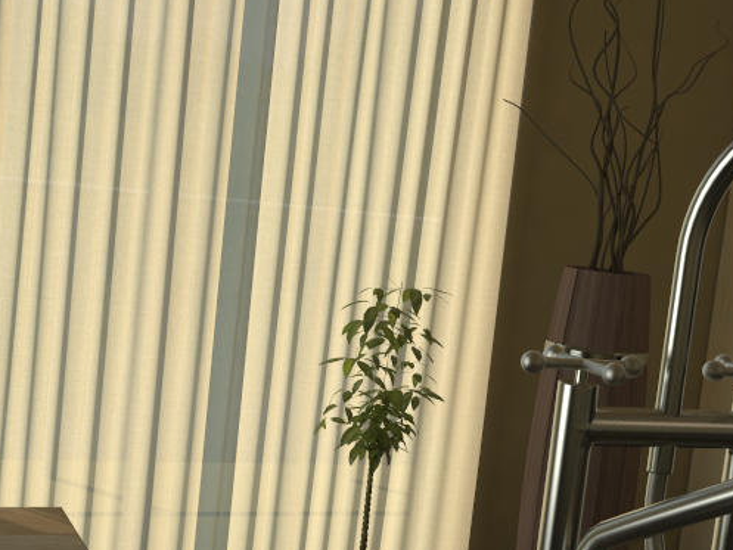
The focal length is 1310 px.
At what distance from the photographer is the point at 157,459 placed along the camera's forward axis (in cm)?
305

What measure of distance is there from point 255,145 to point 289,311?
1.34 feet

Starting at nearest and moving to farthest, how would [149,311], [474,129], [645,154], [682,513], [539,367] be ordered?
[682,513] < [539,367] < [149,311] < [474,129] < [645,154]

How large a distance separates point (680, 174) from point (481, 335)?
738 millimetres

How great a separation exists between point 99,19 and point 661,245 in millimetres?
1617

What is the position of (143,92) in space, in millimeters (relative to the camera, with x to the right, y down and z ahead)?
(-496, -406, 2952)

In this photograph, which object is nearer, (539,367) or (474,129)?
(539,367)

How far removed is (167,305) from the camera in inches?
119

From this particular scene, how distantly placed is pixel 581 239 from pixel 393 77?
70 cm

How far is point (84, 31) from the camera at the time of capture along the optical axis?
291 centimetres

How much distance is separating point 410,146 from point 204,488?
3.18 ft

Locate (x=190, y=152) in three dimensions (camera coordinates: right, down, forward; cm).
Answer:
(-40, -28, 301)

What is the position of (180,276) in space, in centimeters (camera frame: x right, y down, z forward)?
(-43, 0, 302)

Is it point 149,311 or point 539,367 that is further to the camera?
point 149,311

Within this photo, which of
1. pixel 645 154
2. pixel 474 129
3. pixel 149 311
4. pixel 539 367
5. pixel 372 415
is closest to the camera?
pixel 539 367

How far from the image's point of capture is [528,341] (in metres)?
3.45

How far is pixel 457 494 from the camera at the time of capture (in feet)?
11.1

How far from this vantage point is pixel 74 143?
2.93 m

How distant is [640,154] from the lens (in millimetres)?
2771

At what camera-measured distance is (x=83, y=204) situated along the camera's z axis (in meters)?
2.93

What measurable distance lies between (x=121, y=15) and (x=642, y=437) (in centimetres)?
221

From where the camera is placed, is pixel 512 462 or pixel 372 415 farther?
pixel 512 462

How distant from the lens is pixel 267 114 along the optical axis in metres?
3.07
